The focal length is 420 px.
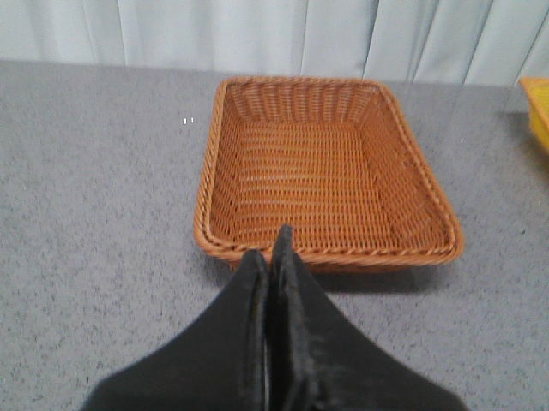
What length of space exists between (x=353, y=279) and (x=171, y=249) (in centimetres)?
18.7

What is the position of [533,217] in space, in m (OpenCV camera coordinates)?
(0.305, 0.036, 0.502)

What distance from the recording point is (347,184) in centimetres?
50.9

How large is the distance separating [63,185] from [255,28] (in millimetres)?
408

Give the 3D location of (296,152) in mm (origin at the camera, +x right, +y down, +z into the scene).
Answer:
(28, -45, 558)

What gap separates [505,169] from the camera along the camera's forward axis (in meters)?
0.574

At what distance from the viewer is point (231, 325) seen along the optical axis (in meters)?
0.078

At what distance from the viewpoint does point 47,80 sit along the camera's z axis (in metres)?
0.703

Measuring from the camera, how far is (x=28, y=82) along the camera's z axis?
0.698 metres

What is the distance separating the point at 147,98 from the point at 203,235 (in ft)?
1.271

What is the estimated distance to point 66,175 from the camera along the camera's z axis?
0.519 m

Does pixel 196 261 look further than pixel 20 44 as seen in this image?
No

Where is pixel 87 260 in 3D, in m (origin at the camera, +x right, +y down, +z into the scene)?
(-0.187, 0.074, 0.420)

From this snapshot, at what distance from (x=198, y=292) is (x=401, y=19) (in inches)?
22.13

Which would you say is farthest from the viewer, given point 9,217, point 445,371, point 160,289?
point 9,217

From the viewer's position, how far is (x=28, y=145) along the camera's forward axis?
56.3 cm

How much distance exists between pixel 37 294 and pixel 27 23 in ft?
1.744

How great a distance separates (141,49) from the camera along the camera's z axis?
74.2 centimetres

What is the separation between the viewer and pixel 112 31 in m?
0.720

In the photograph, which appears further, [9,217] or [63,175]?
[63,175]

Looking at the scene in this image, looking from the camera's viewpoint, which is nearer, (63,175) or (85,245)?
(85,245)

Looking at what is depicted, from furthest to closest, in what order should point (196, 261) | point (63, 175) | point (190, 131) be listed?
point (190, 131)
point (63, 175)
point (196, 261)

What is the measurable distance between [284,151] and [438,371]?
31.5 centimetres
